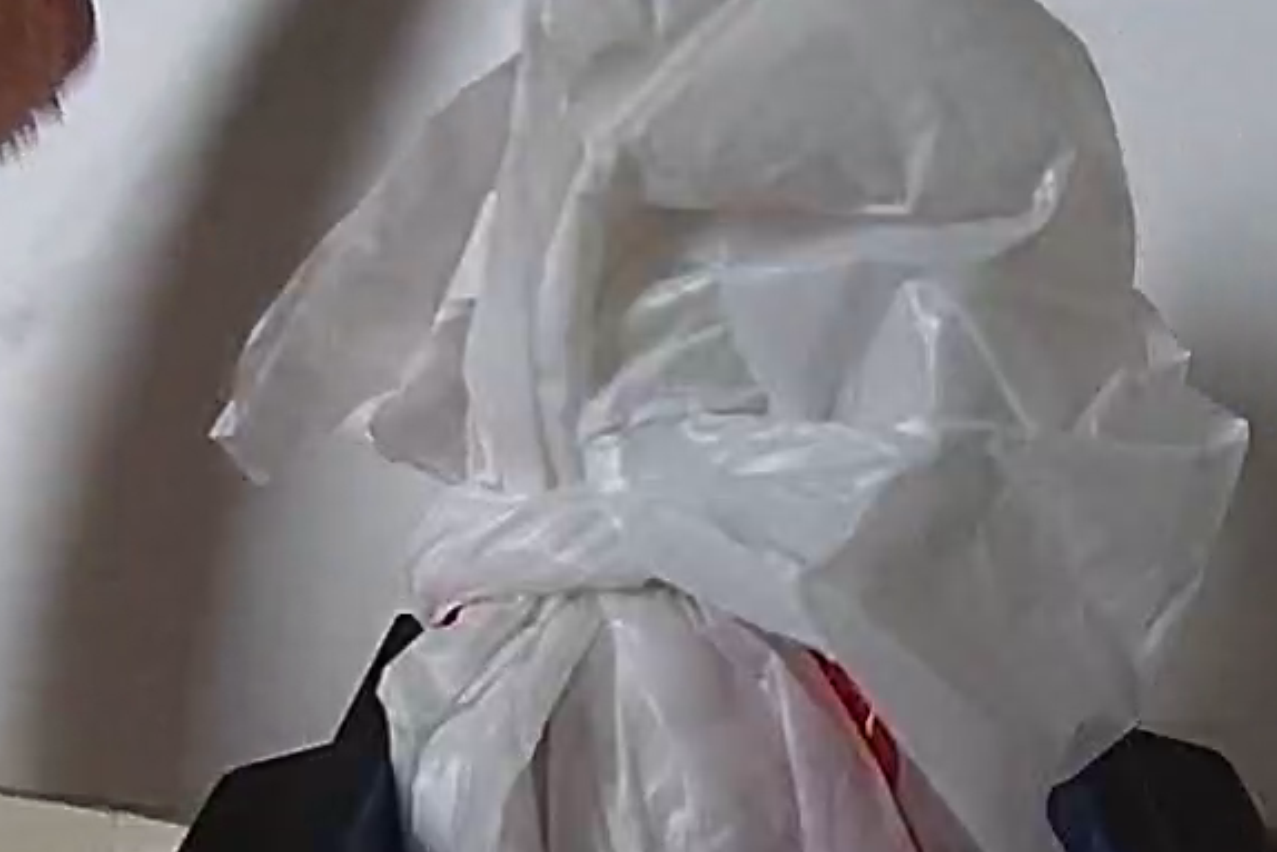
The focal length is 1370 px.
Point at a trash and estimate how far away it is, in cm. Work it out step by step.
Position in the image: (770, 354)
Edge pixels: (385, 697), (1237, 464)
Size in pixels = √((1237 − 385)² + (697 − 464)²) = 883 px
True size ≈ 7.2 cm
Depth = focal length × true size ÷ size in pixels = 1370 × 7.2 ÷ 883 = 11.2 cm
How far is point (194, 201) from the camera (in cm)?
34.1
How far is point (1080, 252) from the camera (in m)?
0.11
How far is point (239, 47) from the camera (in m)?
0.36
